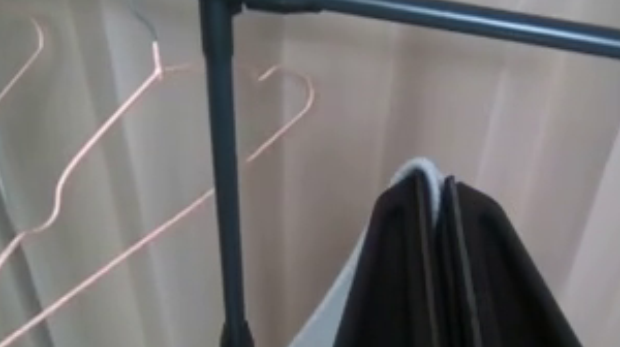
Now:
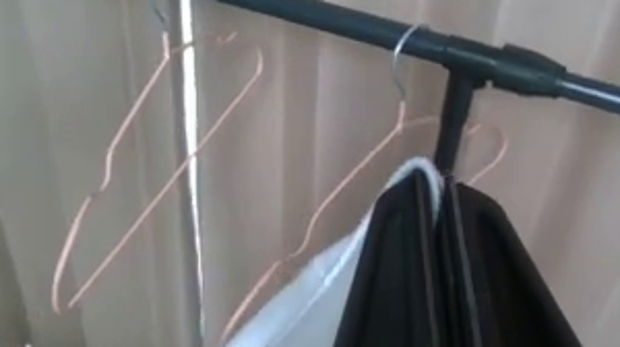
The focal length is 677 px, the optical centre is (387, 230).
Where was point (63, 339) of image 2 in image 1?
out of view
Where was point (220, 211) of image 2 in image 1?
[40, 213]
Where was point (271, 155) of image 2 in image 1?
[85, 142]
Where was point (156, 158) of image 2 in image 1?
out of view
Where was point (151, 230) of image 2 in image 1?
out of view
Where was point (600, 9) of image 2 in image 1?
out of view
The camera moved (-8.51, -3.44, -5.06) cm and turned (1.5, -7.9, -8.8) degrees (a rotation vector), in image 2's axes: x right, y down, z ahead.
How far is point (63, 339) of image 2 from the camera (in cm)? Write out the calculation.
In image 1: out of view, so can't triangulate
Depth ≈ 146.3 cm
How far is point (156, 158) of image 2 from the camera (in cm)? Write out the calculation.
In image 1: out of view, so can't triangulate
Depth ≈ 104.1 cm
